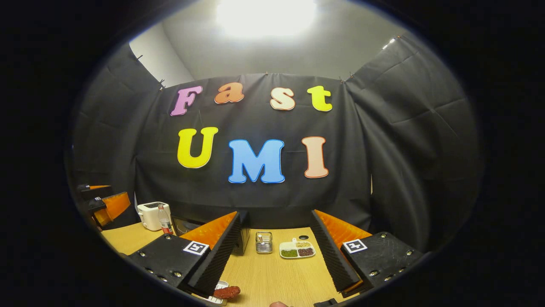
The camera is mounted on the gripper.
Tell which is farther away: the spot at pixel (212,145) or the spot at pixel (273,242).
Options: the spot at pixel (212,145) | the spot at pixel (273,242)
the spot at pixel (212,145)
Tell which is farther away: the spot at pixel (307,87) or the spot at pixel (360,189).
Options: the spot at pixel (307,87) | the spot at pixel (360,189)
the spot at pixel (307,87)
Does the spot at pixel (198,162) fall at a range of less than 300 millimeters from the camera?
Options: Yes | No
No
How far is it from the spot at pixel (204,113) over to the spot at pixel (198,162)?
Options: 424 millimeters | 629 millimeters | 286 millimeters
424 millimeters
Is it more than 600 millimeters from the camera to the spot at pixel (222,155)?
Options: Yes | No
Yes
